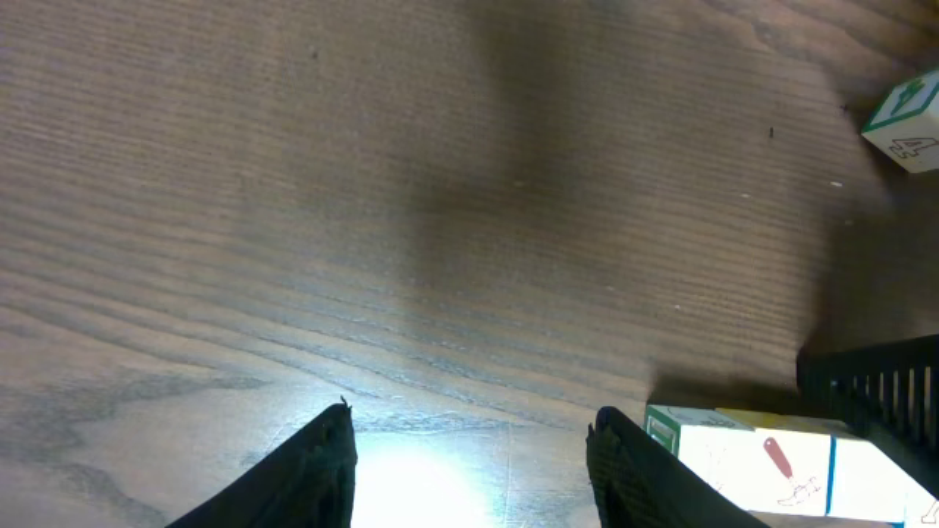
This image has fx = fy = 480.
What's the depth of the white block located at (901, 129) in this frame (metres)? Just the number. 0.197
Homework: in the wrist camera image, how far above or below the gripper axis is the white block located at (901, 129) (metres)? up: 0.036
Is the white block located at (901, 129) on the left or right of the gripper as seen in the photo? right
